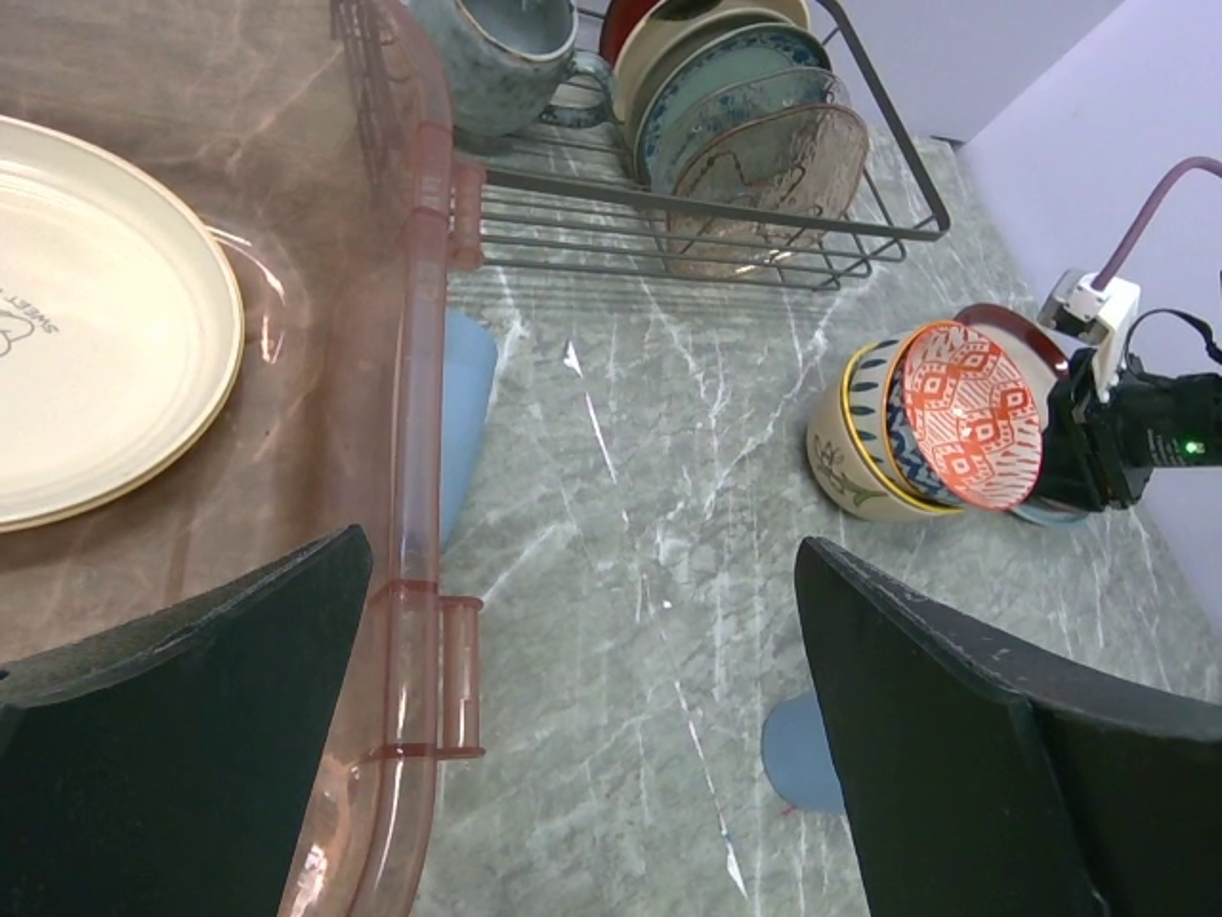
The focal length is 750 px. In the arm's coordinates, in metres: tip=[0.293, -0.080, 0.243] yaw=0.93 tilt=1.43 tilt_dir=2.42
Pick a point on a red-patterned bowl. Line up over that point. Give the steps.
Red-patterned bowl: at (969, 402)
Going straight down, the gripper lands at: (464, 649)
Gap right in the picture ≈ 0.340 m
Gap up in the picture ≈ 0.227 m
Picture right, in the arm's axes = (cos(yaw), sin(yaw)) = (cos(0.93), sin(0.93)) = (0.598, 0.802)
Picture up, in the arm's axes = (-sin(yaw), cos(yaw)) = (-0.802, 0.598)
Move = gap right × picture right + gap up × picture up = 0.340 × (0.598, 0.802) + 0.227 × (-0.802, 0.598) = (0.021, 0.408) m
New position = tip + move = (0.293, -0.080) + (0.021, 0.408) = (0.314, 0.328) m
Distance to move = √(0.021² + 0.408²) = 0.409 m
Lined up before the move (within 0.02 m)? 0.409 ≥ 0.02, so no
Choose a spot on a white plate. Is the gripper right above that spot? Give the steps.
White plate: at (121, 300)
Going straight down, the gripper lands at: (464, 649)
Gap right in the picture ≈ -0.144 m
Gap up in the picture ≈ 0.172 m
Picture right, in the arm's axes = (cos(yaw), sin(yaw)) = (cos(0.93), sin(0.93)) = (0.598, 0.802)
Picture up, in the arm's axes = (-sin(yaw), cos(yaw)) = (-0.802, 0.598)
Move = gap right × picture right + gap up × picture up = -0.144 × (0.598, 0.802) + 0.172 × (-0.802, 0.598) = (-0.224, -0.013) m
New position = tip + move = (0.293, -0.080) + (-0.224, -0.013) = (0.069, -0.093) m
Distance to move = √((-0.224)² + (-0.013)²) = 0.224 m
Lined up (within 0.02 m)? 0.224 ≥ 0.02, so no
